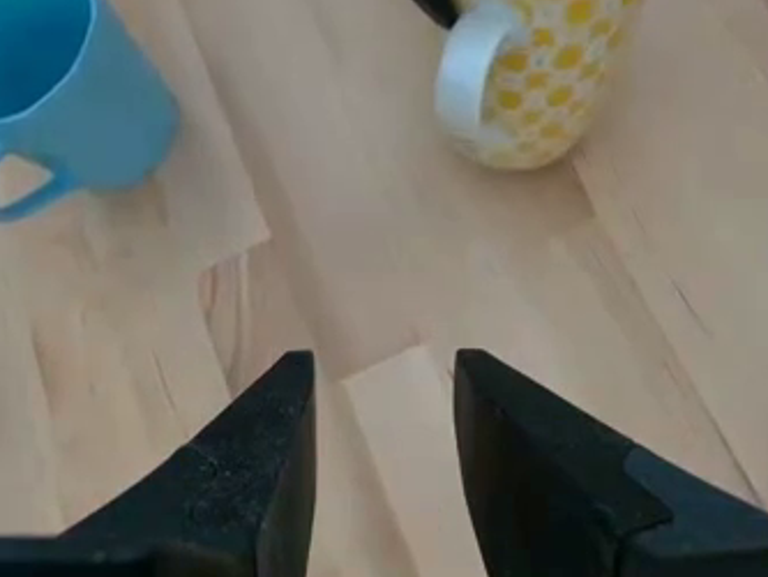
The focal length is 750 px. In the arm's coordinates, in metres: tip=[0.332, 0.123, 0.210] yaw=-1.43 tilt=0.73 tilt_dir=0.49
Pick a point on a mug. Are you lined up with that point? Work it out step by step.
Mug: pixel (93, 91)
Spot straight below the gripper: (501, 455)
Offset right in the image: about -0.154 m
Offset up in the image: about 0.150 m
Image right, in the arm's axes = (cos(yaw), sin(yaw)) = (cos(-1.43), sin(-1.43)) = (0.140, -0.990)
Image up, in the arm's axes = (-sin(yaw), cos(yaw)) = (0.990, 0.140)
Move = offset right * image right + offset up * image up = -0.154 * (0.140, -0.990) + 0.150 * (0.990, 0.140) = (0.127, 0.173) m
Goal = tip + move = (0.332, 0.123) + (0.127, 0.173) = (0.459, 0.296) m
Length of the move = sqrt(0.127^2 + 0.173^2) = 0.215 m
Lined up (within 0.02 m)? 0.215 >= 0.02, so no
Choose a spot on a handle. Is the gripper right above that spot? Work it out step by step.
Handle: pixel (490, 28)
Spot straight below the gripper: (501, 455)
Offset right in the image: about 0.014 m
Offset up in the image: about 0.129 m
Image right, in the arm's axes = (cos(yaw), sin(yaw)) = (cos(-1.43), sin(-1.43)) = (0.140, -0.990)
Image up, in the arm's axes = (-sin(yaw), cos(yaw)) = (0.990, 0.140)
Move = offset right * image right + offset up * image up = 0.014 * (0.140, -0.990) + 0.129 * (0.990, 0.140) = (0.130, 0.004) m
Goal = tip + move = (0.332, 0.123) + (0.130, 0.004) = (0.462, 0.127) m
Length of the move = sqrt(0.130^2 + 0.004^2) = 0.130 m
Lined up (within 0.02 m)? 0.130 >= 0.02, so no
